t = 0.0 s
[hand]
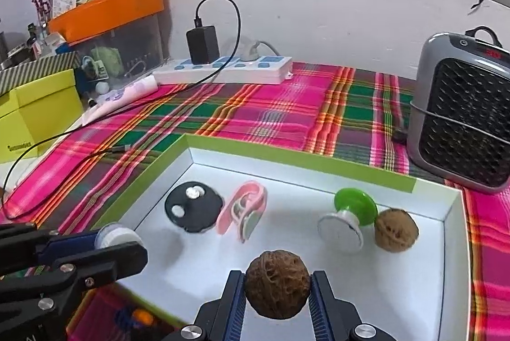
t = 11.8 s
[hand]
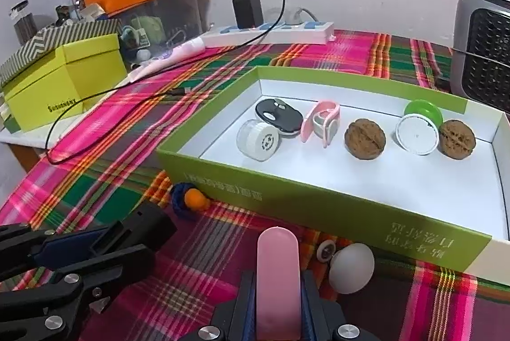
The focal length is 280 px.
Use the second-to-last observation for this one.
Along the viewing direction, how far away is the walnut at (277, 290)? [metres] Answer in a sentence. That's 0.107 m.
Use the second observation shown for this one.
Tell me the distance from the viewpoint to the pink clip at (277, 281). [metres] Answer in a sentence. I'd estimate 0.107 m.
